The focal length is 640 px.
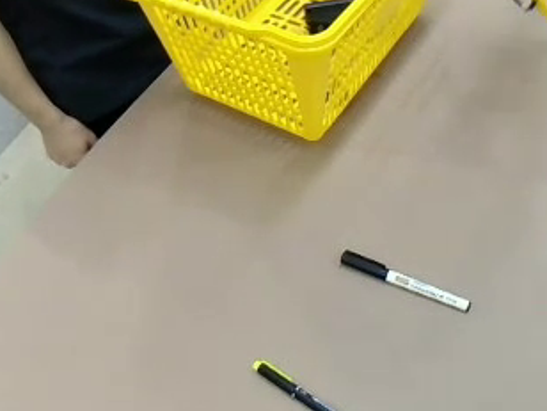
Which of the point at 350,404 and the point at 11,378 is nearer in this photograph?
the point at 350,404

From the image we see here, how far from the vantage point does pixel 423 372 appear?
1.880ft

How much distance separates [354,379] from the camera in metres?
0.577

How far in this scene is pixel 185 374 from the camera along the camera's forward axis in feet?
1.962

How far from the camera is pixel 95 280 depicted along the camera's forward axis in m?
0.667

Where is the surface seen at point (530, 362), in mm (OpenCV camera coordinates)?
(243, 146, 565)

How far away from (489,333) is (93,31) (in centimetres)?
65.4

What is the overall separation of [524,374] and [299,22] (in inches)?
21.02

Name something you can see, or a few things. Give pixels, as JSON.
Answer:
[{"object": "stapler", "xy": [331, 11]}]

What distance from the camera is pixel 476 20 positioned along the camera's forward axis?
2.717 feet

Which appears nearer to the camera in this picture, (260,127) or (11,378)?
(11,378)

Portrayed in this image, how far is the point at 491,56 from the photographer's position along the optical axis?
0.788m

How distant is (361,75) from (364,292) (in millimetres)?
260

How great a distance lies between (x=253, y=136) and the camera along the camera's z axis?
0.747m

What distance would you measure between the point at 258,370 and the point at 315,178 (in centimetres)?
22.6

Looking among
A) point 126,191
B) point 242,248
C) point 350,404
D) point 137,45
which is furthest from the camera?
point 137,45

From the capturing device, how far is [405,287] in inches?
24.34

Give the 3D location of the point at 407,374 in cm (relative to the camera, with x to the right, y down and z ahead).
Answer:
(12.3, 15.6, 57.3)
